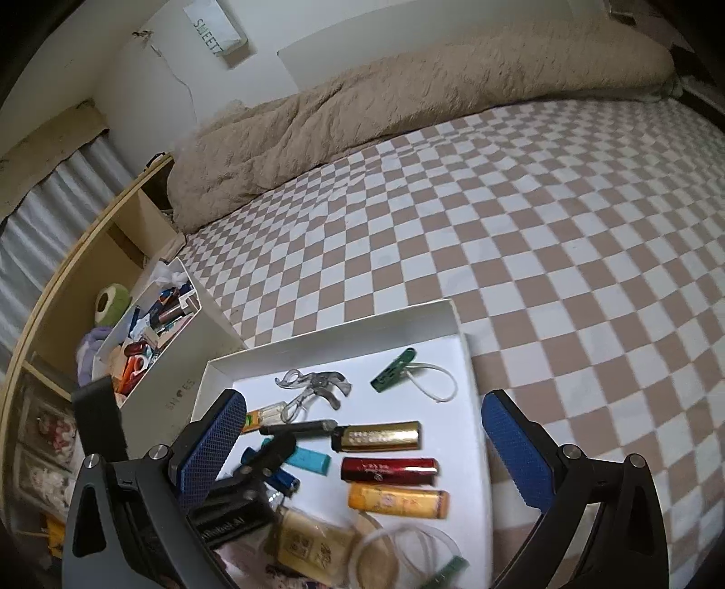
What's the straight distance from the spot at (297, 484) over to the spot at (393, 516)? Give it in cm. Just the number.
9.8
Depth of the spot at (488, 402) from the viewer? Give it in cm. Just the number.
10.2
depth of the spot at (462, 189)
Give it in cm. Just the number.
38.6
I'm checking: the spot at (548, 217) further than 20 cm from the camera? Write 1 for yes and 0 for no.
1
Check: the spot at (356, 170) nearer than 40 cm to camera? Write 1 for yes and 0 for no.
0
